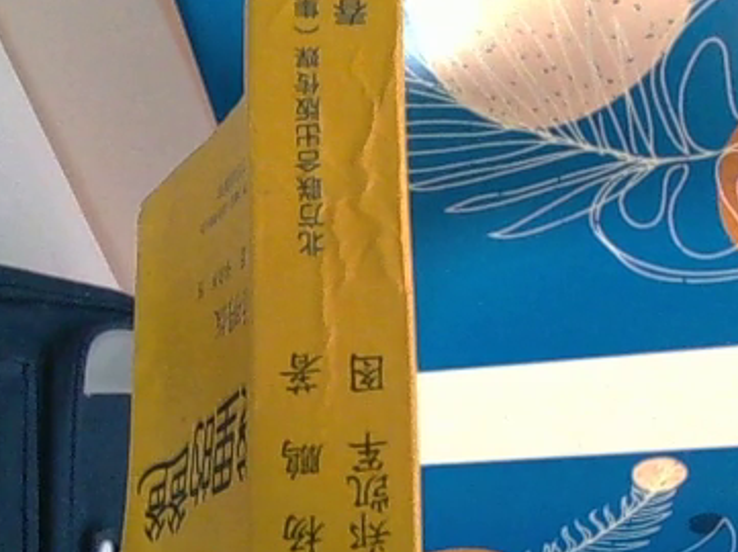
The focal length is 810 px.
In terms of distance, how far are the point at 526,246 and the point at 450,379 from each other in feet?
0.497

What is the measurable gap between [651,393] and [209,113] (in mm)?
432

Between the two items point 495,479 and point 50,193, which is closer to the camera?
point 50,193

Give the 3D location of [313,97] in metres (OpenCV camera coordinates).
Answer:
(-0.005, -0.015, 0.070)

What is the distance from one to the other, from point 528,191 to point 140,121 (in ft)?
0.921

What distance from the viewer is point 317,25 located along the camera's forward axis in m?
0.072

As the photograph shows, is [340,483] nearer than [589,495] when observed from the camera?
Yes

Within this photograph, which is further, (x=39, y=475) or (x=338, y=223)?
(x=39, y=475)

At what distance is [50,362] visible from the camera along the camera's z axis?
13.70 inches

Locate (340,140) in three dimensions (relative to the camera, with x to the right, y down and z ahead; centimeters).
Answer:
(-0.2, -1.1, 6.8)

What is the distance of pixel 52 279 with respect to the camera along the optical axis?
38.2 centimetres

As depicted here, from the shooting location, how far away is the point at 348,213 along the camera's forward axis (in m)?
0.066

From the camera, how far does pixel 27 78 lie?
55.8 cm

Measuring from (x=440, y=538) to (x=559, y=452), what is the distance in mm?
184

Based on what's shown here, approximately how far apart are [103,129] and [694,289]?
1.496ft

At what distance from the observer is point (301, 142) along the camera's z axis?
68 millimetres

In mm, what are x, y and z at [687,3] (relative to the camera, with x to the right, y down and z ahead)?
(188, -161, 499)

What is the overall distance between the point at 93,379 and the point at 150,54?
26.5 cm

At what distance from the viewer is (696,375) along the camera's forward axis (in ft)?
2.220

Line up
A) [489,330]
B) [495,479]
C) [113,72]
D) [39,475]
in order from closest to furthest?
[39,475]
[113,72]
[489,330]
[495,479]

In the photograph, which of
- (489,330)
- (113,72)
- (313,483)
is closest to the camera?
(313,483)

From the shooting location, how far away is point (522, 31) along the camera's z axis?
1.694ft

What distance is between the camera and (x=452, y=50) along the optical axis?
0.527 metres
